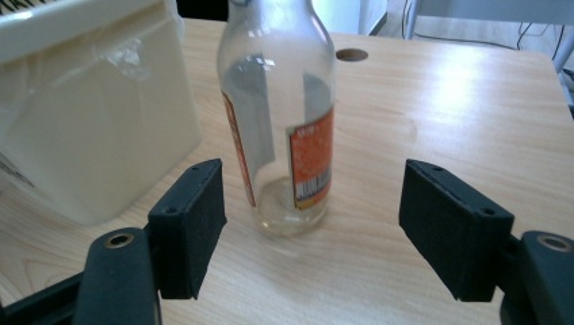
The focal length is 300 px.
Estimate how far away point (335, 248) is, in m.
0.201
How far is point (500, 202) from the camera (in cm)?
21.9
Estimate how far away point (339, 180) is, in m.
0.247
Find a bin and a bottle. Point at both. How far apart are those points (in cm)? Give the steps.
Bin: at (87, 114), depth ~ 18.9 cm
Bottle: at (280, 114), depth ~ 14.2 cm
Gap in the image plane ~ 12.6 cm
Depth gap = 18.9 - 14.2 = 4.7 cm
Distance = sqrt(gap in the image plane**2 + depth gap**2) = sqrt(12.6**2 + 4.7**2) = 13.4 cm
